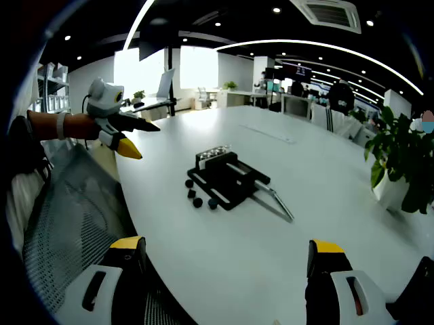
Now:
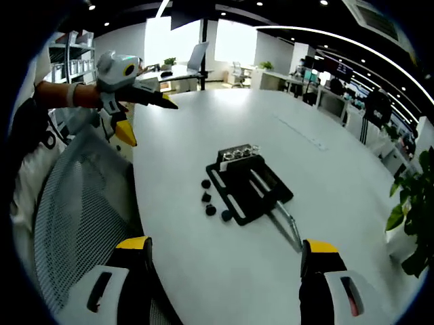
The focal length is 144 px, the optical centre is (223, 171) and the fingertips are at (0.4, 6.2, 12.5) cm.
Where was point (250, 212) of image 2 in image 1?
[233, 198]
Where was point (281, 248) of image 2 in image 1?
[269, 221]
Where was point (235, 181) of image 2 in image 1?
[215, 176]
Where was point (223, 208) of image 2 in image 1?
[208, 198]
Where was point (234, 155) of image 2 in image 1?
[209, 154]
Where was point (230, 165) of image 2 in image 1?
[208, 162]
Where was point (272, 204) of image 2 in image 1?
[252, 187]
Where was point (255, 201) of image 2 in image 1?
[236, 189]
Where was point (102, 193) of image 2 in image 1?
[94, 210]
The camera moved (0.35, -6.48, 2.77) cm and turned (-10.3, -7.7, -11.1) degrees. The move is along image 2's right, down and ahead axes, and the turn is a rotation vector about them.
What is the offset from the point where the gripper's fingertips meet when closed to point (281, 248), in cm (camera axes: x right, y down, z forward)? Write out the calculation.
Same point in image 1: (269, 221)
Lens distortion: too large to triangulate
Depth ~ 20.7 cm
Right of the camera ~ 9.8 cm
Down from the camera ~ 13.1 cm
Offset = (right, down, depth) - fingertips = (9.8, 13.1, 20.7) - (0.4, 6.2, 12.5) = (9.4, 6.9, 8.2) cm
Would closing now pinch that exact spot? no
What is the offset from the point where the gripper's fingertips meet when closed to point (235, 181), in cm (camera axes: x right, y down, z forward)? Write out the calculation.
Same point in image 1: (215, 176)
Lens distortion: small
Corrected for the turn = (215, 176) rotated by (10.3, 7.7, 11.1) degrees = (236, 150)
Shift in y = 150 - 181 = -31 px
Pixels from centre = 150 - 171 = -21 px
Depth = (focal length * move down - pixels from centre * move ahead) / shift = (144 * (-6.48) - (-21) * 2.77) / (-31) = (-933.12 - (-58.17)) / (-31) = -874.95 / (-31) = 28.2 cm
Right of the camera = (x - centre x) * depth / focal length = (235 - 223) * 28.2 / 144 = 2.3 cm
Down from the camera = (y - centre y) * depth / focal length = (181 - 171) * 28.2 / 144 = 2.0 cm
Offset = (right, down, depth) - fingertips = (2.3, 2.0, 28.2) - (0.4, 6.2, 12.5) = (1.9, -4.2, 15.7) cm
Would closing now pinch that exact spot? no
